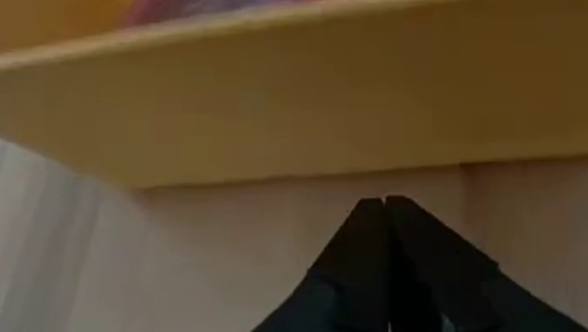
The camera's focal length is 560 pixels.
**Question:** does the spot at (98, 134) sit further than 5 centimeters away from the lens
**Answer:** yep

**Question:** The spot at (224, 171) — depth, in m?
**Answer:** 0.155 meters

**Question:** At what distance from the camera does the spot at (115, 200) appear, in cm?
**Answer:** 18.5 centimeters

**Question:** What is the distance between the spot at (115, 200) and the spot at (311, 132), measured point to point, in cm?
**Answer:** 8.7 centimeters

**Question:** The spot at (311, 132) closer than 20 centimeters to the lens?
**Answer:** yep

